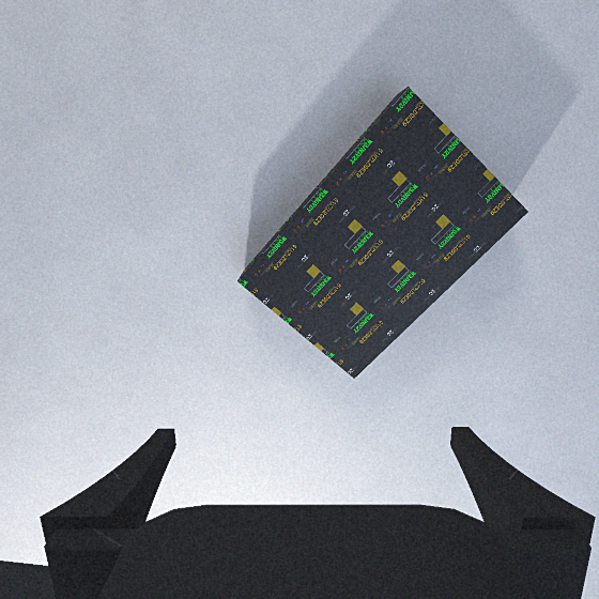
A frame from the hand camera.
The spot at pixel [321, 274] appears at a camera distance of 377 mm.
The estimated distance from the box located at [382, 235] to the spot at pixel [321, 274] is 61 mm.
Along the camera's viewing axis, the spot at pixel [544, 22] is 355 mm out.
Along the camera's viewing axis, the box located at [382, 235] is 366 mm out.
